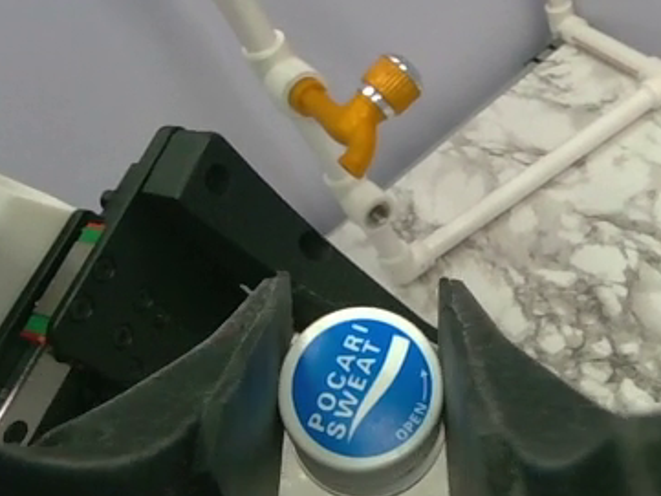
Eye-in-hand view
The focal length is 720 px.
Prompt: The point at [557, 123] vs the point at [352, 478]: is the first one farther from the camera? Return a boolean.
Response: True

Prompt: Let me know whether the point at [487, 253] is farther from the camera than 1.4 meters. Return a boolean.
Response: False

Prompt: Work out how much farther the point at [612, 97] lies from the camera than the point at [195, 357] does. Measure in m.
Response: 0.698 meters.

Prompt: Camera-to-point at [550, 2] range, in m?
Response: 0.867 meters.

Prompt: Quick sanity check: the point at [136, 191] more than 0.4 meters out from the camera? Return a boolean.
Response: False

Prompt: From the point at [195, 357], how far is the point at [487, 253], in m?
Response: 0.665 meters.

